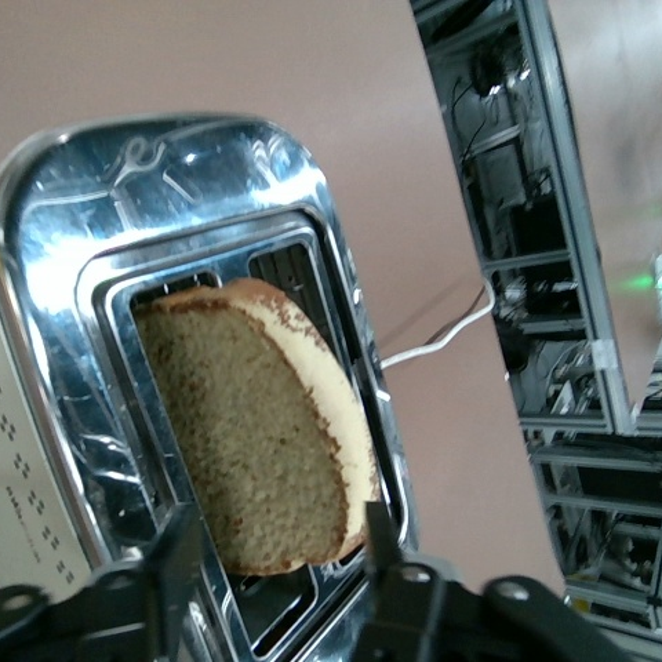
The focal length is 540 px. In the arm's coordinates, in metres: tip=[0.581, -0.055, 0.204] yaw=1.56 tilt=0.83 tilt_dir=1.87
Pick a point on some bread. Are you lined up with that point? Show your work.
Bread: at (261, 442)
Spot straight below the gripper: (222, 513)
Gap right in the image ≈ 0.001 m
Gap up in the image ≈ 0.025 m
Image right, in the arm's axes = (cos(yaw), sin(yaw)) = (cos(1.56), sin(1.56)) = (0.011, 1.000)
Image up, in the arm's axes = (-sin(yaw), cos(yaw)) = (-1.000, 0.011)
Move = gap right × image right + gap up × image up = 0.001 × (0.011, 1.000) + 0.025 × (-1.000, 0.011) = (-0.025, 0.001) m
Target = tip + move = (0.581, -0.055) + (-0.025, 0.001) = (0.556, -0.054) m
Distance to move = √((-0.025)² + 0.001²) = 0.025 m
Lined up (within 0.02 m)? 0.025 ≥ 0.02, so no
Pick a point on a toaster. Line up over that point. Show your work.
Toaster: at (40, 248)
Spot straight below the gripper: (222, 513)
Gap right in the image ≈ -0.064 m
Gap up in the image ≈ 0.080 m
Image right, in the arm's axes = (cos(yaw), sin(yaw)) = (cos(1.56), sin(1.56)) = (0.011, 1.000)
Image up, in the arm's axes = (-sin(yaw), cos(yaw)) = (-1.000, 0.011)
Move = gap right × image right + gap up × image up = -0.064 × (0.011, 1.000) + 0.080 × (-1.000, 0.011) = (-0.081, -0.063) m
Target = tip + move = (0.581, -0.055) + (-0.081, -0.063) = (0.500, -0.118) m
Distance to move = √((-0.081)² + (-0.063)²) = 0.103 m
Already lined up (within 0.02 m)? 0.103 ≥ 0.02, so no
